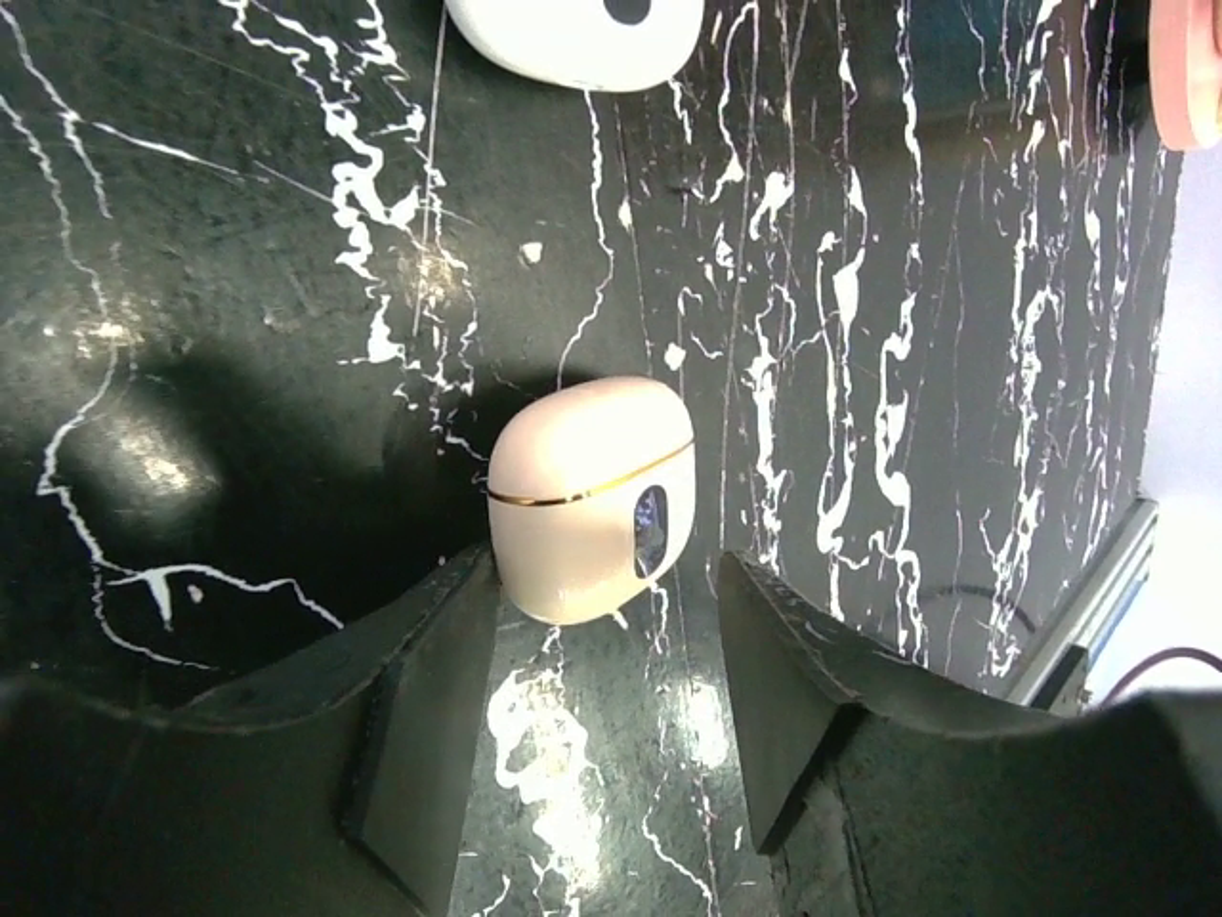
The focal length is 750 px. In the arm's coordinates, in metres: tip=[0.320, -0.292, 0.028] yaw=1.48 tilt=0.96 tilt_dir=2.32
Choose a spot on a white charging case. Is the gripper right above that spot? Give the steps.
White charging case: pixel (608, 46)
Spot straight below the gripper: (604, 562)
Offset right in the image ≈ -0.003 m
Offset up in the image ≈ 0.093 m
Image right, in the arm's axes = (cos(yaw), sin(yaw)) = (cos(1.48), sin(1.48)) = (0.091, 0.996)
Image up, in the arm's axes = (-sin(yaw), cos(yaw)) = (-0.996, 0.091)
Move = offset right * image right + offset up * image up = -0.003 * (0.091, 0.996) + 0.093 * (-0.996, 0.091) = (-0.093, 0.005) m
New position = tip + move = (0.320, -0.292) + (-0.093, 0.005) = (0.227, -0.287) m
Length of the move = sqrt((-0.093)^2 + 0.005^2) = 0.093 m
Lined up (within 0.02 m)? 0.093 >= 0.02, so no
